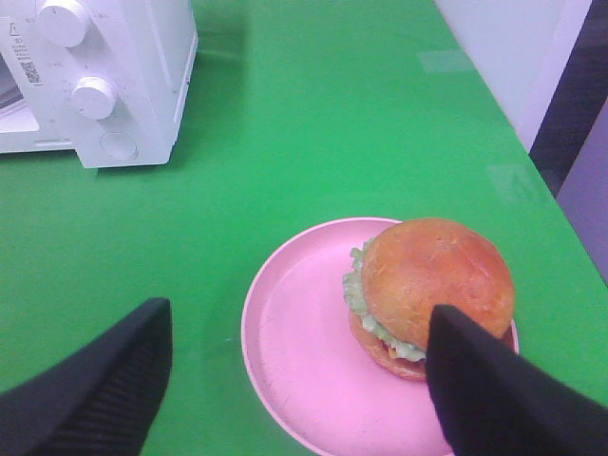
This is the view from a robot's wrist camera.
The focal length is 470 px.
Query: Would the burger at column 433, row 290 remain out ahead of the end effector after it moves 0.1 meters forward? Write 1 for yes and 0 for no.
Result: 1
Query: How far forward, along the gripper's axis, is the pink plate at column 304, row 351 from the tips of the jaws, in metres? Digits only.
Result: 0.213
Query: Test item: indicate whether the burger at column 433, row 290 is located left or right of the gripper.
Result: right
